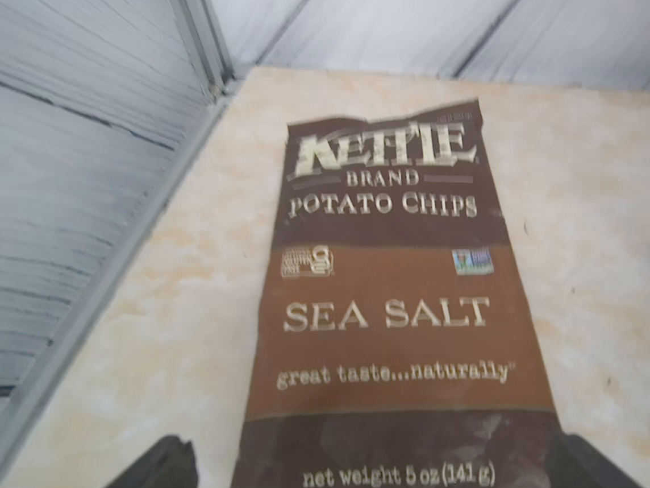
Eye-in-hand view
the brown Kettle chips bag @ (389,309) horizontal side vs hand: Right.
forward reach from fingertips to the brown Kettle chips bag @ (389,309): 10.7 centimetres.
